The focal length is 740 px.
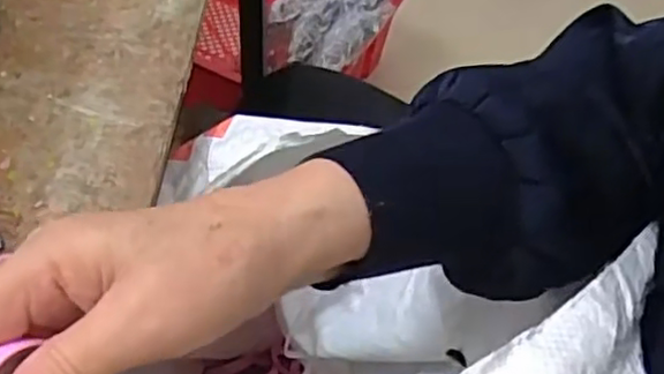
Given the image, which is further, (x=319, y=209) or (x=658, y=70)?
(x=658, y=70)

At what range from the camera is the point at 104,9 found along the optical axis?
447 millimetres

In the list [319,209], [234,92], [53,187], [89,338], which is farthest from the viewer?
[234,92]

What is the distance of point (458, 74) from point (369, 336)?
0.646 ft

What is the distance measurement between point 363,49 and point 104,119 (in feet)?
2.530

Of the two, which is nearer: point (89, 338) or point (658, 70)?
point (89, 338)

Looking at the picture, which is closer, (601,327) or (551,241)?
(601,327)

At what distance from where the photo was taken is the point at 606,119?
32.6 cm

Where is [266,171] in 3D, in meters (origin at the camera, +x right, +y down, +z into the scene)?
(-0.037, -0.009, 0.415)

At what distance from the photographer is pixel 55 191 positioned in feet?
1.189

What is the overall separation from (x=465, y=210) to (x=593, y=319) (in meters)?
0.062

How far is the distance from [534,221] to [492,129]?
0.040 meters

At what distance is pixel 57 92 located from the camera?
1.319ft

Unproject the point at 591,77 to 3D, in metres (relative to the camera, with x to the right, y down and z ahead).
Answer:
(0.105, -0.045, 0.326)

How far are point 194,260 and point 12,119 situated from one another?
0.679 ft

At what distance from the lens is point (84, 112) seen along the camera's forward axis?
0.393 meters

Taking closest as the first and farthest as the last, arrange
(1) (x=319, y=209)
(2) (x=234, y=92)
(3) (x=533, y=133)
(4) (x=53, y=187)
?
(1) (x=319, y=209) < (3) (x=533, y=133) < (4) (x=53, y=187) < (2) (x=234, y=92)

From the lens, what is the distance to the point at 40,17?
1.431 feet

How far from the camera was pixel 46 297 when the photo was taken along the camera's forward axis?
0.767 feet

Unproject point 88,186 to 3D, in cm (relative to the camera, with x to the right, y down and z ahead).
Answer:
(-12.3, 0.0, 36.4)

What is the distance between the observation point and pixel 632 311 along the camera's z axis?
0.317m

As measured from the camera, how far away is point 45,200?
35.8 centimetres

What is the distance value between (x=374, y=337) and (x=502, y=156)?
193 millimetres
